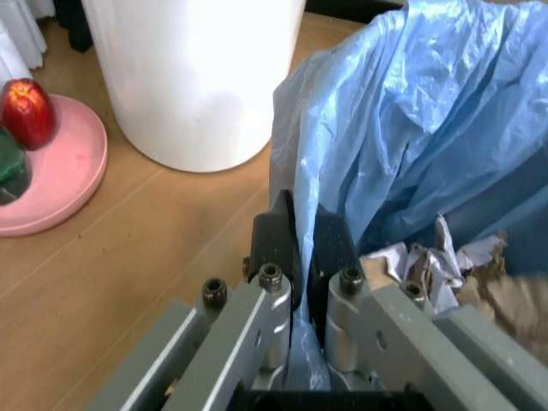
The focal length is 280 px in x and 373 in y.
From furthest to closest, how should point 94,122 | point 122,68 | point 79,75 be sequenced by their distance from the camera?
point 79,75, point 94,122, point 122,68

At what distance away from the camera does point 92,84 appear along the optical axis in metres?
0.537

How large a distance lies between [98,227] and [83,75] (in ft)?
0.904

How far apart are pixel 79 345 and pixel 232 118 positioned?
311 mm

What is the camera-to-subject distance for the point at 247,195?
502 millimetres

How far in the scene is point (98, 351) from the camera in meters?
0.347

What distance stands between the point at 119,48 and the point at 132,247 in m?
0.211

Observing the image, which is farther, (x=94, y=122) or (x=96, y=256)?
(x=94, y=122)

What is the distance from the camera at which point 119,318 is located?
1.209 feet

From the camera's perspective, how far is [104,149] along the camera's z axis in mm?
445

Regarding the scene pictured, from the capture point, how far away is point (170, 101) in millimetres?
398

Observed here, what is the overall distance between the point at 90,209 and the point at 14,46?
0.717 ft

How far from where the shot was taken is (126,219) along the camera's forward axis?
0.432 metres

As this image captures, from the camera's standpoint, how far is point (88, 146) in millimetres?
452

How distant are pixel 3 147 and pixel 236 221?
0.335 meters

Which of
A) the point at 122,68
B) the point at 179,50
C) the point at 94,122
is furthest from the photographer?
the point at 94,122

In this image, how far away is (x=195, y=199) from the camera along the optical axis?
0.475 metres

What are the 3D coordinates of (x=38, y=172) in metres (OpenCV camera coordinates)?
(-0.369, -0.042, 0.427)

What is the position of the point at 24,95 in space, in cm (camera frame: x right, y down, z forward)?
(-36.5, -12.3, 39.9)

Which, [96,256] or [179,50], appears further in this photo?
[96,256]

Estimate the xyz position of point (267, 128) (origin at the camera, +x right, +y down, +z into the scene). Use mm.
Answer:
(-11, -112, 522)

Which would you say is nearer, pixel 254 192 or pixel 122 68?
pixel 122 68

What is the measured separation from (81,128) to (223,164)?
0.790 ft
